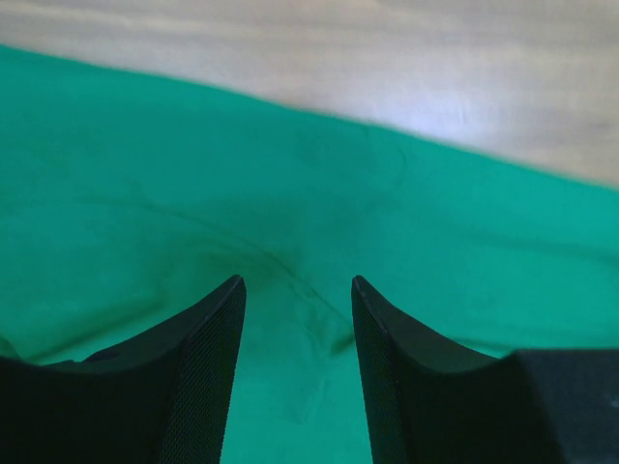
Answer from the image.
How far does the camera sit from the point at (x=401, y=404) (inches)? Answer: Depth: 2.6 in.
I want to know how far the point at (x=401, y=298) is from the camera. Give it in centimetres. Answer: The point at (x=401, y=298) sits about 22.1 cm away.
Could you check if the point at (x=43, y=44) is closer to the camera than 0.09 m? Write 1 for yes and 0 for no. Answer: 0
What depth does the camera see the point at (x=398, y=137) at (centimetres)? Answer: Looks like 19.9 cm.
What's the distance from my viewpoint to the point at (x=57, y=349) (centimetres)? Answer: Around 19.4 cm.
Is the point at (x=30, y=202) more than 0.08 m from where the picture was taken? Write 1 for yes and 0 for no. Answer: 1
